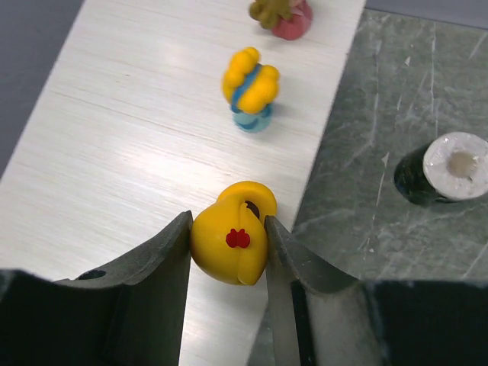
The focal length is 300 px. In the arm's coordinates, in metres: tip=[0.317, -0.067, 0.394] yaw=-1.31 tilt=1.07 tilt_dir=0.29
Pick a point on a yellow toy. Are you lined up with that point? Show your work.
Yellow toy: at (227, 235)
Going straight down, the gripper lands at: (231, 220)
Offset right in the picture ~ 0.001 m
Offset up in the picture ~ -0.008 m
Picture right, in the arm's axes = (cos(yaw), sin(yaw)) = (cos(-1.31), sin(-1.31)) = (0.258, -0.966)
Picture up, in the arm's axes = (-sin(yaw), cos(yaw)) = (0.966, 0.258)
Move = offset right * picture right + offset up * picture up = 0.001 * (0.258, -0.966) + (-0.008) * (0.966, 0.258) = (-0.007, -0.003) m
Target = tip + move = (0.317, -0.067) + (-0.007, -0.003) = (0.310, -0.070) m
Length of the move = sqrt((-0.007)**2 + (-0.003)**2) = 0.008 m
Lined up (within 0.02 m)? 0.008 < 0.02, so yes
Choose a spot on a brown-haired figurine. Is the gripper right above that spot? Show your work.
Brown-haired figurine: at (287, 17)
Going straight down, the gripper lands at: (231, 220)
Offset right in the picture ~ 0.030 m
Offset up in the picture ~ 0.129 m
Picture right, in the arm's axes = (cos(yaw), sin(yaw)) = (cos(-1.31), sin(-1.31)) = (0.258, -0.966)
Picture up, in the arm's axes = (-sin(yaw), cos(yaw)) = (0.966, 0.258)
Move = offset right * picture right + offset up * picture up = 0.030 * (0.258, -0.966) + 0.129 * (0.966, 0.258) = (0.132, 0.004) m
Target = tip + move = (0.317, -0.067) + (0.132, 0.004) = (0.449, -0.063) m
Length of the move = sqrt(0.132**2 + 0.004**2) = 0.132 m
Lined up (within 0.02 m)? 0.132 >= 0.02, so no
